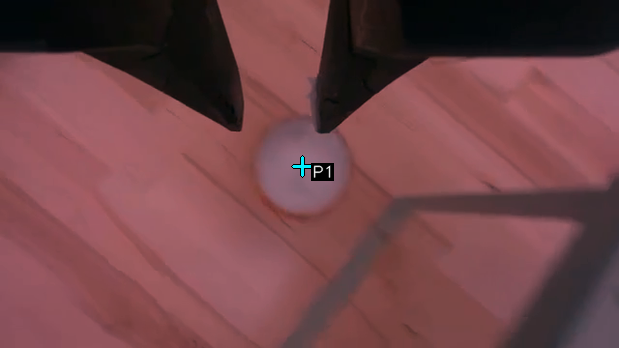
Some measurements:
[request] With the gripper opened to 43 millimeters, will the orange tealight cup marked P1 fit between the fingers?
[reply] No.
